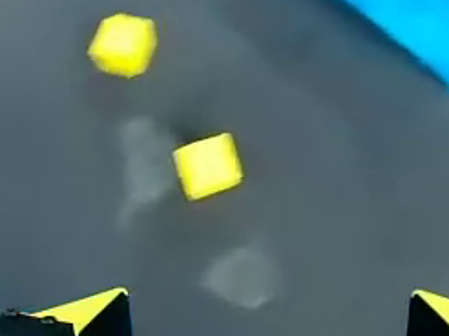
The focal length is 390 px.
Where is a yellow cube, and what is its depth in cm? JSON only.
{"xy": [207, 165], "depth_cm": 23.7}
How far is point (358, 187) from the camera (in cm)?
27.6
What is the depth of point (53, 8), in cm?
28.1
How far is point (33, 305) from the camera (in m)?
0.228
